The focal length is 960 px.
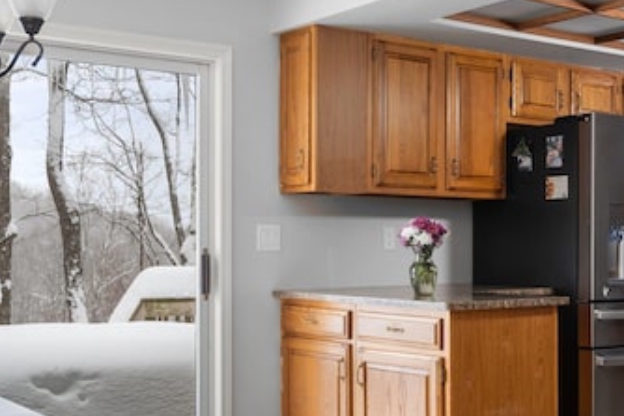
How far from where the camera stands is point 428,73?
4.70 metres

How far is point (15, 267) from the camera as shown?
4.05 meters

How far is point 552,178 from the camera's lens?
471cm

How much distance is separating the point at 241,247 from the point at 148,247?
1.40 feet

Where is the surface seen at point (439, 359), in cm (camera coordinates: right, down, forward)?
(50, 59, 367)

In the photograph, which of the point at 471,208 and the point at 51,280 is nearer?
the point at 51,280

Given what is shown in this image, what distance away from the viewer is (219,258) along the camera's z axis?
4444 millimetres

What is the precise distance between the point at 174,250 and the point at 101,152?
56 cm

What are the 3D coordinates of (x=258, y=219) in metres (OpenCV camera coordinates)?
(-0.25, 0.05, 4.55)

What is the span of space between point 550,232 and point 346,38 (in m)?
1.39

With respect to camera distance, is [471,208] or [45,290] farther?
[471,208]

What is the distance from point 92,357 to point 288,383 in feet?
3.05

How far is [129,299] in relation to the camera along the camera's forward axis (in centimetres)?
432

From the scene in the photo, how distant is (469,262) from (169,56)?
198cm

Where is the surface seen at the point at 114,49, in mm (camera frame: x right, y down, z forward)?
(-854, -690, 4234)

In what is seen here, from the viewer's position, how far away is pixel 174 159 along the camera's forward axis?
447cm

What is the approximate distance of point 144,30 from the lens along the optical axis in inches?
168

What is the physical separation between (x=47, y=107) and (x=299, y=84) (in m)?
1.13

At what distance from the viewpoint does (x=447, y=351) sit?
3643 mm

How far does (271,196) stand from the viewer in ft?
15.1
